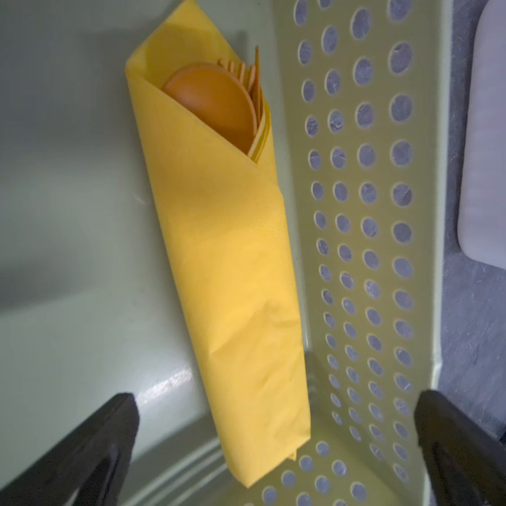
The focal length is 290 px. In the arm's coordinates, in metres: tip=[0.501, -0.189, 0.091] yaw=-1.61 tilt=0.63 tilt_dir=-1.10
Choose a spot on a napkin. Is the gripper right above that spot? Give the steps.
Napkin: at (216, 192)
Where the gripper would land: (222, 359)
Error right in the image ≈ -0.003 m
Error up in the image ≈ 0.068 m
Image right, in the arm's axes = (cos(yaw), sin(yaw)) = (cos(-1.61), sin(-1.61)) = (-0.039, -0.999)
Image up, in the arm's axes = (-sin(yaw), cos(yaw)) = (0.999, -0.039)
Move = error right × image right + error up × image up = -0.003 × (-0.039, -0.999) + 0.068 × (0.999, -0.039) = (0.068, 0.000) m
Target = tip + move = (0.501, -0.189) + (0.068, 0.000) = (0.569, -0.189) m
Distance to move = √(0.068² + 0.000²) = 0.068 m
Lined up (within 0.02 m)? 0.068 ≥ 0.02, so no
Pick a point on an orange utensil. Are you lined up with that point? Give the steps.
Orange utensil: at (203, 87)
Where the gripper would land: (222, 359)
Error right in the image ≈ -0.005 m
Error up in the image ≈ 0.104 m
Image right, in the arm's axes = (cos(yaw), sin(yaw)) = (cos(-1.61), sin(-1.61)) = (-0.039, -0.999)
Image up, in the arm's axes = (-sin(yaw), cos(yaw)) = (0.999, -0.039)
Move = error right × image right + error up × image up = -0.005 × (-0.039, -0.999) + 0.104 × (0.999, -0.039) = (0.104, 0.001) m
Target = tip + move = (0.501, -0.189) + (0.104, 0.001) = (0.605, -0.188) m
Distance to move = √(0.104² + 0.001²) = 0.104 m
Lined up (within 0.02 m)? 0.104 ≥ 0.02, so no
